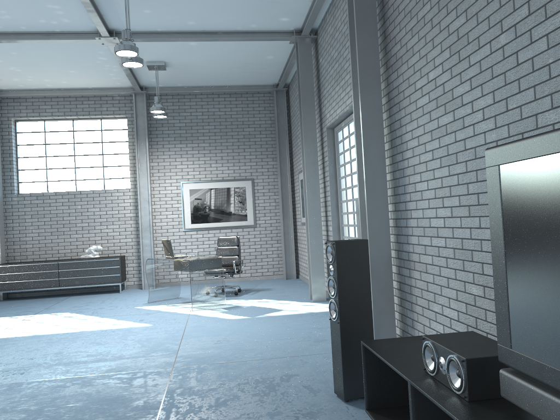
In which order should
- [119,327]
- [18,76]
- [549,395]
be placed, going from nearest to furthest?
[549,395] → [119,327] → [18,76]

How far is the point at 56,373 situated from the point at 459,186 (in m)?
3.61

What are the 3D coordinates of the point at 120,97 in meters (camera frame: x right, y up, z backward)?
(-3.23, 2.28, -9.79)

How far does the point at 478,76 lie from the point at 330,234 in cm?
426

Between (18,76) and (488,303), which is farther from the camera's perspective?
(18,76)

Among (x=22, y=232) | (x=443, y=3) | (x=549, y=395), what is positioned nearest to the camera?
(x=549, y=395)

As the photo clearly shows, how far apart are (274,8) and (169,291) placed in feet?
15.3

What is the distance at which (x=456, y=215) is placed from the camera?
129 inches

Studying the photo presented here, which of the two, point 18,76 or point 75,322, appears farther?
point 18,76

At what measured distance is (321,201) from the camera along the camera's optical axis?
7503 millimetres

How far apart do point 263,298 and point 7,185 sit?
18.8 feet

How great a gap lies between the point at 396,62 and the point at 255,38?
3.43 m

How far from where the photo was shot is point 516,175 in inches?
60.6

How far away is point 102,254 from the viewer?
380 inches

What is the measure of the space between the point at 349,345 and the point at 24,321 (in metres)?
5.43

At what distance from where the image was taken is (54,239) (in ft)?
31.3

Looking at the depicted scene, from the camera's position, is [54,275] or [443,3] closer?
[443,3]

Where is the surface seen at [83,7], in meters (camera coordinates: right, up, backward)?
(-2.46, 2.53, -6.08)

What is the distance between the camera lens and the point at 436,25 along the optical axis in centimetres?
343

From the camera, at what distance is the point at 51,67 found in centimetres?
819

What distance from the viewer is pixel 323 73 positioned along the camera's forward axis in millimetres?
6912

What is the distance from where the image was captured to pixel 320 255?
7054mm

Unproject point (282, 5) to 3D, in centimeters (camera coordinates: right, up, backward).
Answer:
(3, 267, -633)
